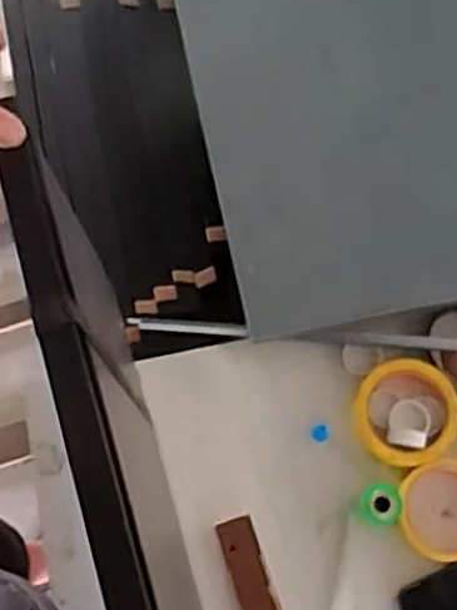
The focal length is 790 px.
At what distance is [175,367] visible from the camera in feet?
2.559

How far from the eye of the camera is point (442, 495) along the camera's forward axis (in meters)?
0.715

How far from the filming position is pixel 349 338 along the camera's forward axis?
766mm

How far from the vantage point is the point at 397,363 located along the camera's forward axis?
0.740 metres

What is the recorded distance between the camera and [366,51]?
0.860m

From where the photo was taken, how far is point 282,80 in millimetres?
878

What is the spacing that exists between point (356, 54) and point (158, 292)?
33.8 cm

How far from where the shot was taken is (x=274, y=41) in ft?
2.862

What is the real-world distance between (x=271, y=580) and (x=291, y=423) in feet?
0.479

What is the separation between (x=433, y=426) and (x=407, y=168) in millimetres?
287

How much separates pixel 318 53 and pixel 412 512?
1.640 feet

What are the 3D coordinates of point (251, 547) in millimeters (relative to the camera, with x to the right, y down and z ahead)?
(22, 222, 706)

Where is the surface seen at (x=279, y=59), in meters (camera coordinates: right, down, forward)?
(0.059, -0.268, 0.875)

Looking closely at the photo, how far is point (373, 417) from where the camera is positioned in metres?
0.741

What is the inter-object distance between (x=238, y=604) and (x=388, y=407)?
0.229 meters

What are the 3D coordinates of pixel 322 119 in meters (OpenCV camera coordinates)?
(0.105, -0.203, 0.869)

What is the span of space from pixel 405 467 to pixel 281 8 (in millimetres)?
508

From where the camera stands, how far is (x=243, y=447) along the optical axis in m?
0.755
